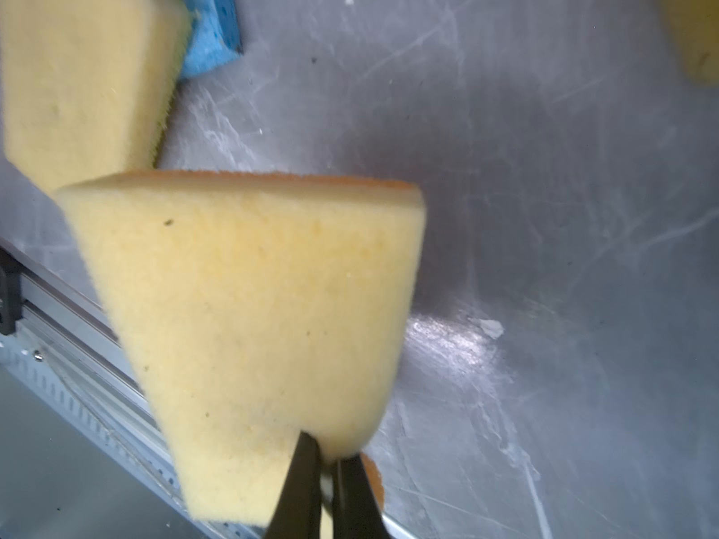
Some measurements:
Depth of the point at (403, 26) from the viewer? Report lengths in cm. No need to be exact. 11
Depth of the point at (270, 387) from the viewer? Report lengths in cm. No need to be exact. 7
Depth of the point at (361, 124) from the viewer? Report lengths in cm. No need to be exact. 12
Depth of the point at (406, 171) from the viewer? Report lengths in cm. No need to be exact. 12
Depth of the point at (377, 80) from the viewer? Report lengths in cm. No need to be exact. 11
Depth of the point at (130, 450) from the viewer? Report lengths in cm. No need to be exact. 23
